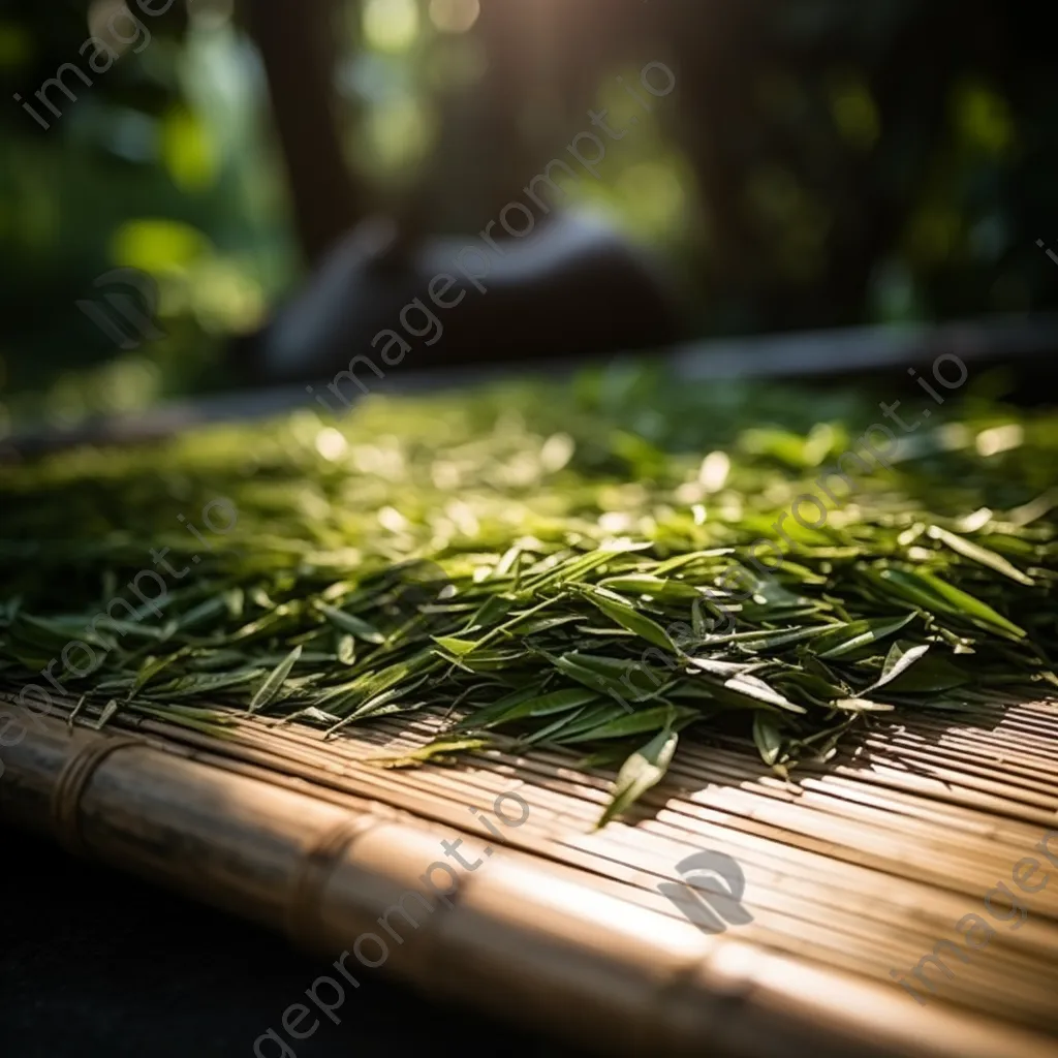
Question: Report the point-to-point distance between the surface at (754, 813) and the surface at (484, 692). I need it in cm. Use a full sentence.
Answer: Measured in 3D, the distance from the surface at (754, 813) to the surface at (484, 692) is 10.3 centimeters.

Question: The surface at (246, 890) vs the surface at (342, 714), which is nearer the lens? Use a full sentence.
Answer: Between the surface at (342, 714) and the surface at (246, 890), the nearer to the camera turns out to be the surface at (246, 890).

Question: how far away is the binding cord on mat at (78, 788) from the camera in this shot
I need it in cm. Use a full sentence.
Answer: The picture puts the binding cord on mat at (78, 788) at a depth of 48.5 centimeters.

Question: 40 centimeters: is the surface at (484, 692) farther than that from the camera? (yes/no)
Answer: yes

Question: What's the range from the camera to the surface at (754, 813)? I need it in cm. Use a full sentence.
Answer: From the look of it, the surface at (754, 813) is 45.9 centimeters from the camera.

